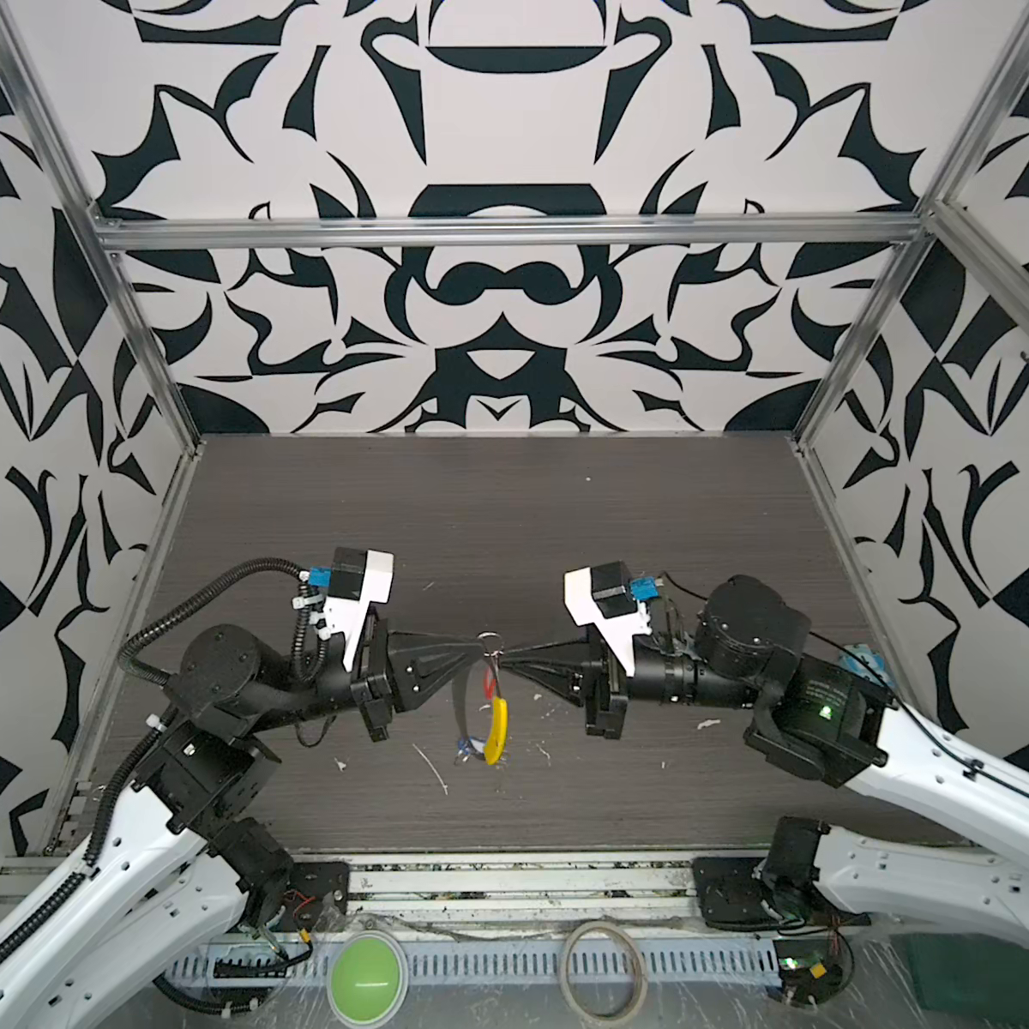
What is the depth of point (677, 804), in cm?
82.8
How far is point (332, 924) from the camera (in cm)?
73.0
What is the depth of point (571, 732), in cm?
88.2
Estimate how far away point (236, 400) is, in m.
1.217
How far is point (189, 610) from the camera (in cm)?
41.1
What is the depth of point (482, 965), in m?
0.715
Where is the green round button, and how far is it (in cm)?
(367, 979), 68.9 cm
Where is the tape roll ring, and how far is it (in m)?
(642, 976), 0.688 m
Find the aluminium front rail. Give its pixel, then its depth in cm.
(446, 893), 76.2 cm
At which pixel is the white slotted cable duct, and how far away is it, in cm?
(656, 958), 72.1 cm
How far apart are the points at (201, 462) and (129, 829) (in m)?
0.848
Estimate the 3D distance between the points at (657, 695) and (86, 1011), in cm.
49.9
